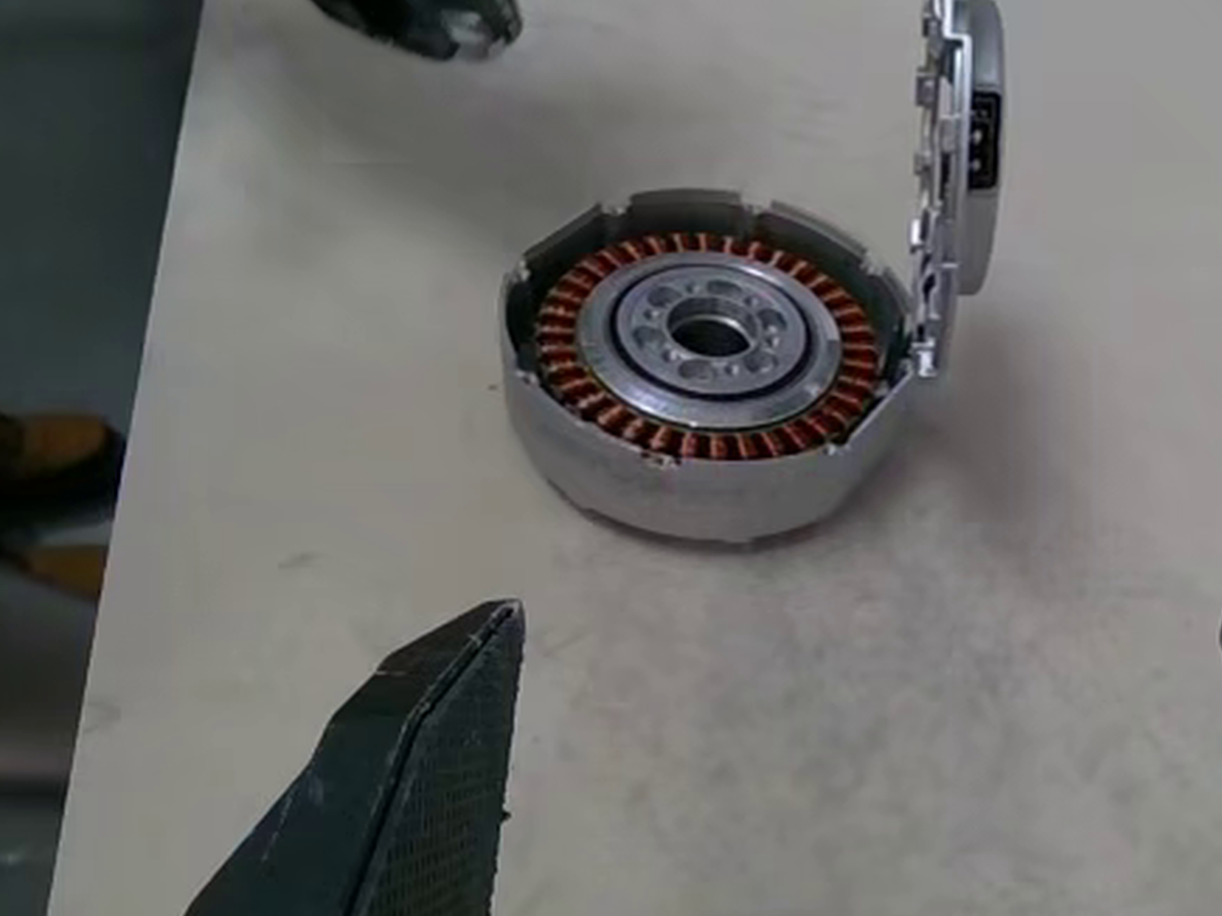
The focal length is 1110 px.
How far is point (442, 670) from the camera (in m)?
0.087
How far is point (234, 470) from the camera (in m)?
0.209
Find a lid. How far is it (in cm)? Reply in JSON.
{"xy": [962, 26], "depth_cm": 17.1}
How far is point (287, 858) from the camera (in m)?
0.067
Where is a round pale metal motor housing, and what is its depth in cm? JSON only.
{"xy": [712, 358], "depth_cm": 22.2}
